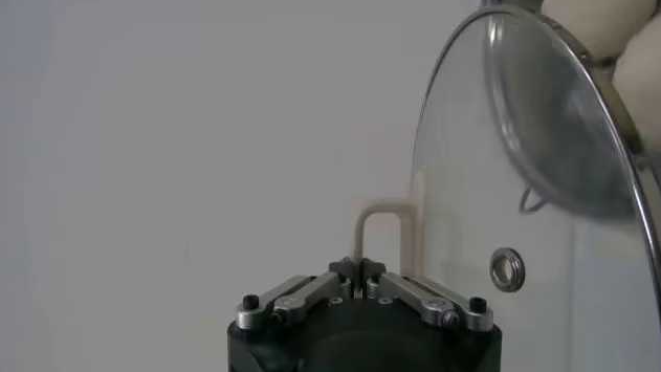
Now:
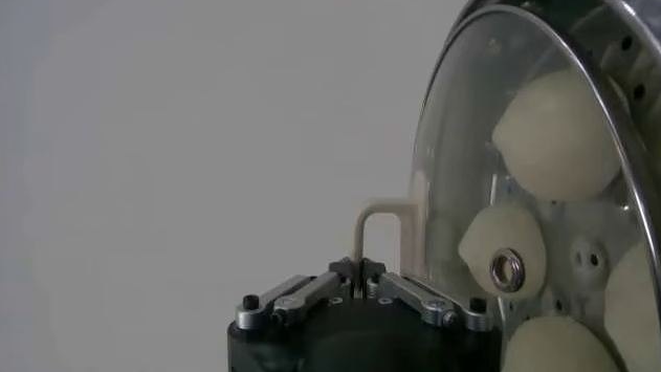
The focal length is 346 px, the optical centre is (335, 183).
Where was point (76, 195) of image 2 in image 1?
[100, 75]
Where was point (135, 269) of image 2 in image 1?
[166, 150]
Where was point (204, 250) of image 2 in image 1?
[235, 126]
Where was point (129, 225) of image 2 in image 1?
[156, 104]
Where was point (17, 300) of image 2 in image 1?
[53, 185]
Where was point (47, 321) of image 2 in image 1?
[84, 205]
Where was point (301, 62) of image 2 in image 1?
out of view
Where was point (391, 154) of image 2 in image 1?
[427, 15]
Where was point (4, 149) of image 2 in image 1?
[19, 28]
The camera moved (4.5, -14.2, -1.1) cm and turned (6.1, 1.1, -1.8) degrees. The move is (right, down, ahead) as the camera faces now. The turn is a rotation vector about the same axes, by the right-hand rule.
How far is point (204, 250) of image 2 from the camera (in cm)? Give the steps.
Match in image 1: (235, 126)
Lens distortion: small
Without the rotation = (235, 126) rotated by (-6.1, -1.1, 1.8) degrees = (230, 160)
Shift in y = 160 - 250 = -90 px
Pixels from centre = 160 - 183 = -23 px
Depth = (focal length · move down - pixels from centre · move ahead) / shift = (346 · (-14.2) - (-23) · (-1.1)) / (-90) = (-4913.2 - 25.3) / (-90) = -4938.5 / (-90) = 54.9 cm
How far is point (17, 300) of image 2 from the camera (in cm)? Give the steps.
Match in image 1: (53, 185)
Lens distortion: small
Without the rotation = (53, 185) rotated by (-6.1, -1.1, 1.8) degrees = (40, 213)
Shift in y = 213 - 300 = -87 px
Pixels from centre = 213 - 183 = 30 px
Depth = (focal length · move down - pixels from centre · move ahead) / shift = (346 · (-14.2) - 30 · (-1.1)) / (-87) = (-4913.2 - (-33)) / (-87) = -4880.2 / (-87) = 56.1 cm
